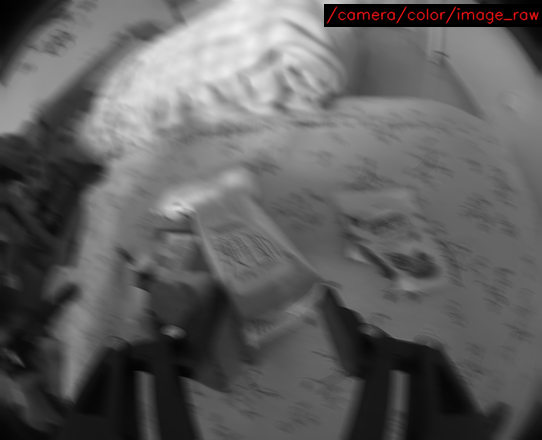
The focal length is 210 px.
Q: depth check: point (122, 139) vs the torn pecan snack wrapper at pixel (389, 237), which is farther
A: It's point (122, 139).
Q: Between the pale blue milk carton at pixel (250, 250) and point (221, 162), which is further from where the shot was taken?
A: Probably point (221, 162).
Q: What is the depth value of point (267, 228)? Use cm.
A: It's roughly 14.2 cm from the lens.
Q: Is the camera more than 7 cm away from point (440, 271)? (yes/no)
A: yes
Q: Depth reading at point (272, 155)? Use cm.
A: Point (272, 155) sits about 22.8 cm away.
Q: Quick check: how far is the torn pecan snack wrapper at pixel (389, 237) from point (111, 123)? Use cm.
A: Close to 57.7 cm.
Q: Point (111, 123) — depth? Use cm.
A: About 33.0 cm.
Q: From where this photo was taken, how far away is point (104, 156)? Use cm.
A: 42.9 cm, roughly.
